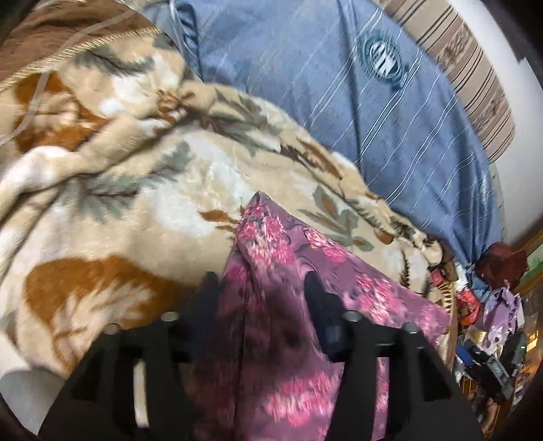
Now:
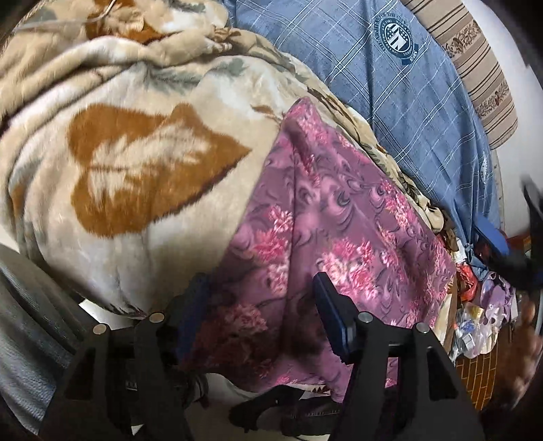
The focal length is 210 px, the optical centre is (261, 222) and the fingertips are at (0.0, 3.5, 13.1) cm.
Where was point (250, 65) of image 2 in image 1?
[197, 154]
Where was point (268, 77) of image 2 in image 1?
[222, 162]
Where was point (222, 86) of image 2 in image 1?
[163, 196]
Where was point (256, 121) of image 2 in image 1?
[205, 238]
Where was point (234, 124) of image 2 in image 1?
[176, 255]
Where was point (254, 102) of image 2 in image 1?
[204, 205]
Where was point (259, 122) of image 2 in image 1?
[208, 239]
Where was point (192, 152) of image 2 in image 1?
[136, 305]
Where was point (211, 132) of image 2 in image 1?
[151, 275]
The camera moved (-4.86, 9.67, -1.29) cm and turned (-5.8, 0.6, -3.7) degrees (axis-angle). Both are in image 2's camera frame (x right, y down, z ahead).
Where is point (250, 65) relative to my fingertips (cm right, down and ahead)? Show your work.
Match in image 1: (197, 154)
Lens distortion: too large to triangulate
Estimated depth: about 22.4 cm
Right of the camera: about -1.5 cm
Down from the camera: about -21.2 cm
From the fingertips = (right, down, depth) - fingertips = (-1.5, -21.2, 22.4) - (0.0, 3.5, 13.1) = (-1.5, -24.7, 9.3) cm
Would closing now pinch that exact spot? no
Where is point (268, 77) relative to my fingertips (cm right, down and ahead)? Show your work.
Match in image 1: (222, 162)
Lens distortion: too large to triangulate
Estimated depth: about 24.0 cm
Right of the camera: about 1.0 cm
Down from the camera: about -20.1 cm
From the fingertips = (right, down, depth) - fingertips = (1.0, -20.1, 24.0) - (0.0, 3.5, 13.1) = (1.0, -23.6, 10.9) cm
Would closing now pinch that exact spot? no
